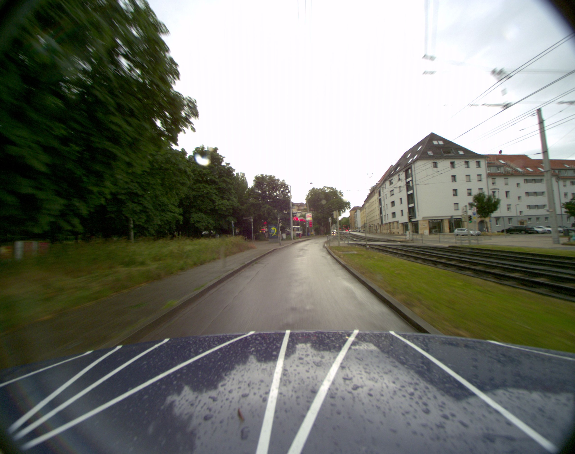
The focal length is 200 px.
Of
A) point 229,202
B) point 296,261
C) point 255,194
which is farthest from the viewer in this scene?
point 255,194

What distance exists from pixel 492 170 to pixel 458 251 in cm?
4811

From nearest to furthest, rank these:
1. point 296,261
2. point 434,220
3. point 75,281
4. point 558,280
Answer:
point 75,281 < point 558,280 < point 296,261 < point 434,220

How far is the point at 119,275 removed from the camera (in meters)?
6.14

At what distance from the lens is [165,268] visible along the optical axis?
23.3 ft

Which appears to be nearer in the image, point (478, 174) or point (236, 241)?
point (236, 241)

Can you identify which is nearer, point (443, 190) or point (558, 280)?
point (558, 280)

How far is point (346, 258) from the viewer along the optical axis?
35.7 feet

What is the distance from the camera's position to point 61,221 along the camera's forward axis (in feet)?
26.5

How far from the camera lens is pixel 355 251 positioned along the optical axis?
1438 cm

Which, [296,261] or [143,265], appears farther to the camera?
[296,261]

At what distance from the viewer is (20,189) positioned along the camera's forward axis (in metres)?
3.97

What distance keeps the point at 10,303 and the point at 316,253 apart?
13.4m

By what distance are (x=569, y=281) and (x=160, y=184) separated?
23.6 meters

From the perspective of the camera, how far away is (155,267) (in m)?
7.69

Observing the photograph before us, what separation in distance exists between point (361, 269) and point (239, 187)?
42.7 meters

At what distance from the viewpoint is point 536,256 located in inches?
399

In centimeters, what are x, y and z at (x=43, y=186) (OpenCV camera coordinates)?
(-559, -97, 461)

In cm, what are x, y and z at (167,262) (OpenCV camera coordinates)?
(-467, 126, 777)

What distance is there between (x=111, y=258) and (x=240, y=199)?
39.3 meters

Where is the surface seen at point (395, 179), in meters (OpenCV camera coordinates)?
(28.64, -13.23, 54.09)

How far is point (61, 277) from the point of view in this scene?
533 centimetres

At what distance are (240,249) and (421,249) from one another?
14521mm
